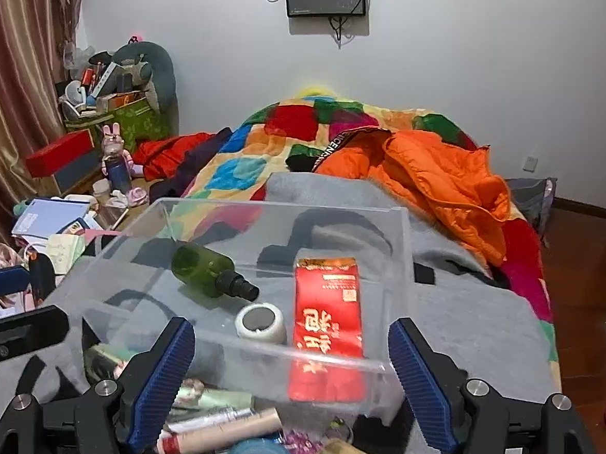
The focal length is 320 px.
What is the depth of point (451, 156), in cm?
51.5
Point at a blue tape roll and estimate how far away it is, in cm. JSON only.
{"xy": [250, 453], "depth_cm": 15.9}
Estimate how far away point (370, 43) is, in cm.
135.7
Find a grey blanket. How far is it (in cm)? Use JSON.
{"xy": [485, 327], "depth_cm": 23.6}
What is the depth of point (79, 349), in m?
0.240
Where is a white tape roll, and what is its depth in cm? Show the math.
Position in the image: (259, 322)
Opposite edges: (235, 323), (283, 323)
Apparent size = 283 - 235 = 48 px
Actual size: about 3.7 cm
Depth = focal length * actual size / apparent size = 320 * 3.7 / 48 = 24.7 cm
